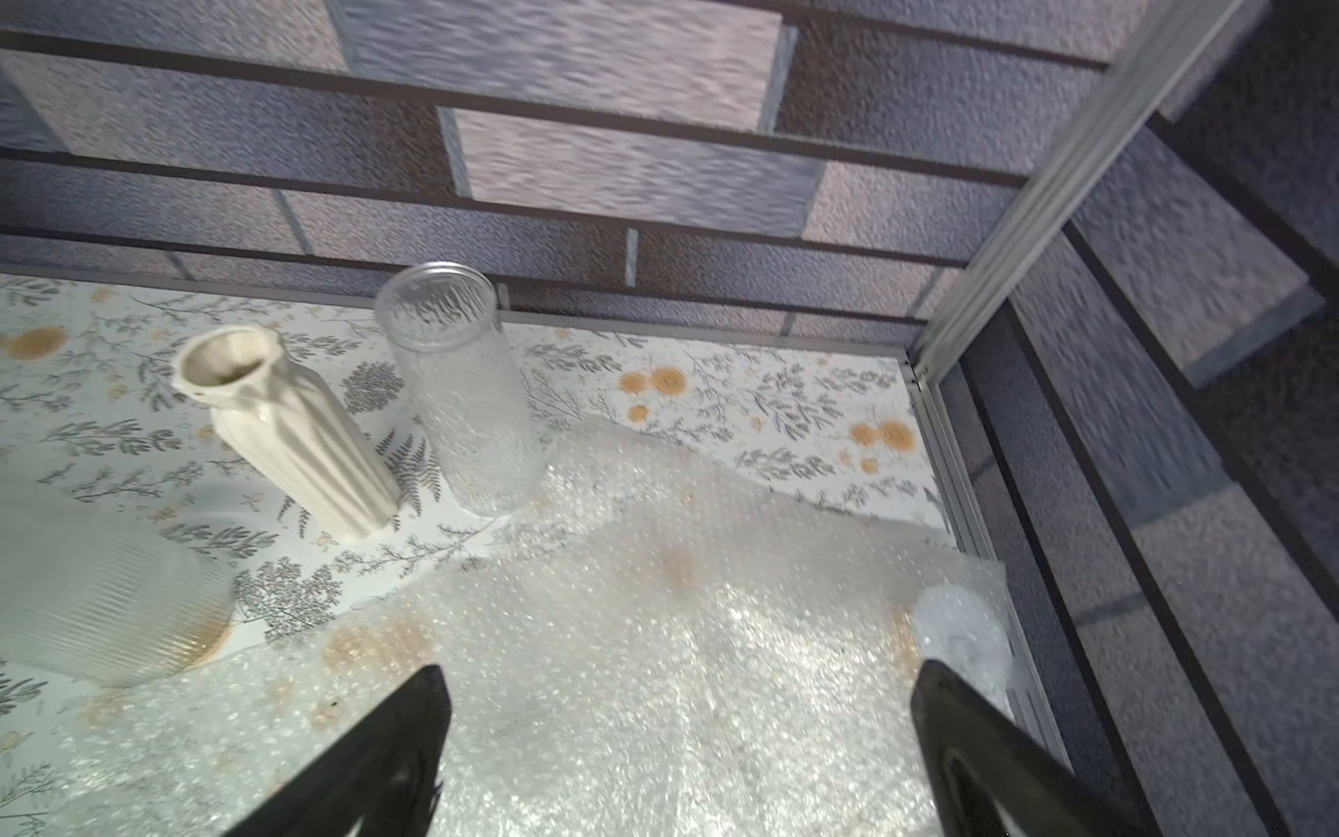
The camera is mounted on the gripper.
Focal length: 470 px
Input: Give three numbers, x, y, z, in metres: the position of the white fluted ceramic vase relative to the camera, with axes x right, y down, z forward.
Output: (-0.239, 0.007, 0.289)
